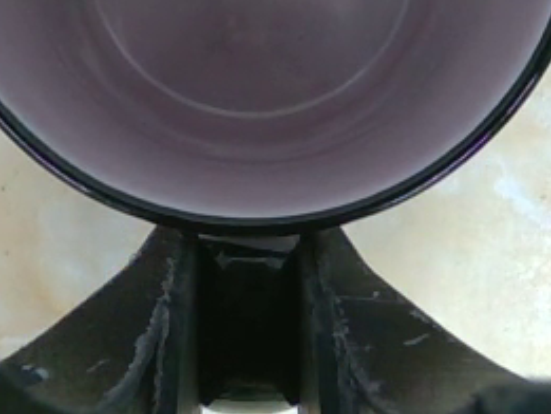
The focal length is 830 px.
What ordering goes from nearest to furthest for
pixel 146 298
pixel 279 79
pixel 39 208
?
pixel 146 298
pixel 279 79
pixel 39 208

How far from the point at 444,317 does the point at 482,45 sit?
108mm

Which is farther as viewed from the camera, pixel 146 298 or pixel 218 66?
pixel 218 66

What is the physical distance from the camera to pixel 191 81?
6.17 inches

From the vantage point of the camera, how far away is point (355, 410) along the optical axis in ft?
0.202

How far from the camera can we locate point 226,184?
0.403 ft

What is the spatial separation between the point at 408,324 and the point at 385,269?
0.117m

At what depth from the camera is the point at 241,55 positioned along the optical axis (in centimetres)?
15.7

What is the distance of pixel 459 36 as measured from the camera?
12.5 centimetres

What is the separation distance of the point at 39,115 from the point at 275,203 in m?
0.034

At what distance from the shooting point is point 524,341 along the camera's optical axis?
213mm

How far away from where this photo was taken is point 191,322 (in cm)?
10.6

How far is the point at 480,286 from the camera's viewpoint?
0.689ft

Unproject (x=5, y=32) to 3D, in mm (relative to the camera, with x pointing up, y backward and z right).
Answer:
(25, -114, -38)

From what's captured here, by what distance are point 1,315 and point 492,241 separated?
0.405 feet

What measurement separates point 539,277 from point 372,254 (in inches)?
1.66

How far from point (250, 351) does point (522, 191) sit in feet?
0.341

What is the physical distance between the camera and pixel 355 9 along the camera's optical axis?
154mm

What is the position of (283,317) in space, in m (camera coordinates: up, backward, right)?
(-0.016, -0.127, 0.001)

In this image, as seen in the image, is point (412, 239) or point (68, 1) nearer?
point (68, 1)

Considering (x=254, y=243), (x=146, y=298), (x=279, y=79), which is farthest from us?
(x=279, y=79)

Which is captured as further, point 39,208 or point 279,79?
point 39,208

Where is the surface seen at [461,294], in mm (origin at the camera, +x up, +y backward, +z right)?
(-21, -210, 46)
